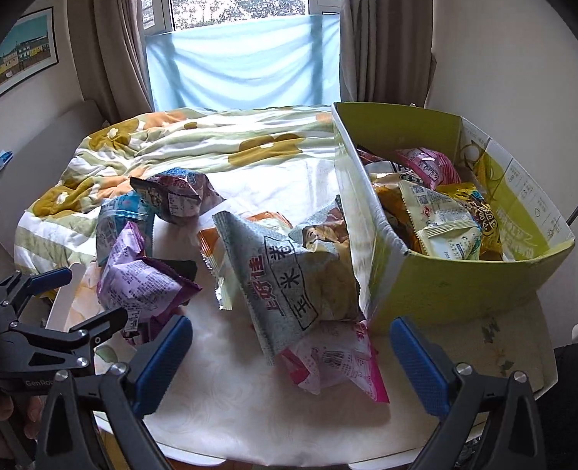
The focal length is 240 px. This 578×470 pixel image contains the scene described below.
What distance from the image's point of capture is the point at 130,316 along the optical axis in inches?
6.52

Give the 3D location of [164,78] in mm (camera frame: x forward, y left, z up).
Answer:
(1156, 815, 1056)

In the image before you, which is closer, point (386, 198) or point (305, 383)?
point (305, 383)

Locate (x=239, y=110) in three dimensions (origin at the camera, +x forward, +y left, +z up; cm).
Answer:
(107.9, 25.2, 64.0)

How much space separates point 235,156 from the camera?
0.799m

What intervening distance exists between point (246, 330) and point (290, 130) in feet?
2.724

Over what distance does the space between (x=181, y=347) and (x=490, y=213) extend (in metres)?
0.356

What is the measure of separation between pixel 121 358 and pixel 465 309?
37.0 cm

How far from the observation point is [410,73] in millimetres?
1044

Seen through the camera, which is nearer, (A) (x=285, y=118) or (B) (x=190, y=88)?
(A) (x=285, y=118)

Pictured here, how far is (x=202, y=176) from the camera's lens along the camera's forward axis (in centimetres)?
29.9

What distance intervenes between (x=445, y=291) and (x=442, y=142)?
0.332 meters

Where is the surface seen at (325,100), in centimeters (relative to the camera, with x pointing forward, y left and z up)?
(136.6, -23.8, 88.4)

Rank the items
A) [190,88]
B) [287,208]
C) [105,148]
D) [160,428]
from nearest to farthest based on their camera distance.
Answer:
[160,428], [287,208], [105,148], [190,88]

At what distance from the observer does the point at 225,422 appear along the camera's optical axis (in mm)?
160

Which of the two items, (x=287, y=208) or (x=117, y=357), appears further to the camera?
(x=287, y=208)

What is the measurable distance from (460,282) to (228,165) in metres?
0.744

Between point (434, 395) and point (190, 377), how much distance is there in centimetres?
22.5

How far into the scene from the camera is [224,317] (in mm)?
243

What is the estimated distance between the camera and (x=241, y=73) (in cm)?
121.6

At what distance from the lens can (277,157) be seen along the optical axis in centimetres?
74.9

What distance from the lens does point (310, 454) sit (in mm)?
133

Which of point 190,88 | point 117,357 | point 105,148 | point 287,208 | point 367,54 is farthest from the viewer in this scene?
point 190,88
